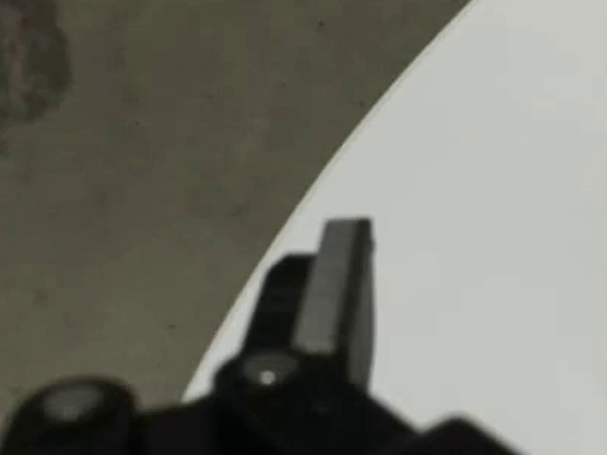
Prompt: Say whether the spot at pixel <100, 84> sits closer to the lens than the spot at pixel <430, 375> does.
Response: nope

Prompt: Determine whether the spot at pixel <164, 109> or the spot at pixel <497, 127> is closer to the camera.
Response: spot at pixel <497, 127>

Prompt: How far away does the spot at pixel <573, 388> sit from the point where this was shot, in centimeters? Leave out the unit.
Response: 32

Prompt: Give me the range from the camera to the spot at pixel <67, 208>. Report lengths in centimeters. Leave out the unit.
Response: 133

Prompt: the depth at the spot at pixel <320, 14>, in centimeters? Leave out the unit.
Response: 120

